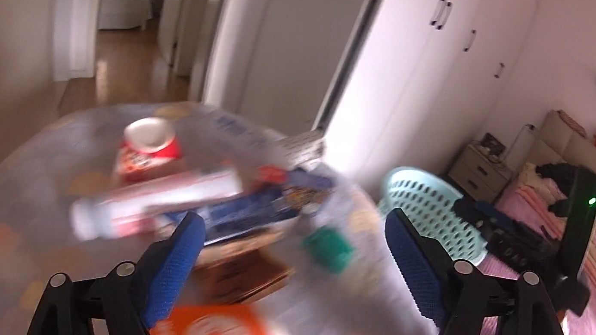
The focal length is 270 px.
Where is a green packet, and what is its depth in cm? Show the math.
Pixel: (326, 246)
Edge pixels: (316, 262), (343, 235)
Apparent span = √((343 - 316)² + (262 - 235)²) = 38 px
Actual span ≈ 4.1 cm
Depth = focal length × actual span / apparent span = 270 × 4.1 / 38 = 29.1 cm
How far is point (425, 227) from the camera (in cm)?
58.2
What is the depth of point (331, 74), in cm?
77.4
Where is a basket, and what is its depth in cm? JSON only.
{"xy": [425, 203], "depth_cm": 57.4}
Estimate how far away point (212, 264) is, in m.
0.22
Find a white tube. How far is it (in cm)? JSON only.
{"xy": [153, 203], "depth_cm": 20.3}
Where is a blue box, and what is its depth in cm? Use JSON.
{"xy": [252, 213], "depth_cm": 23.2}
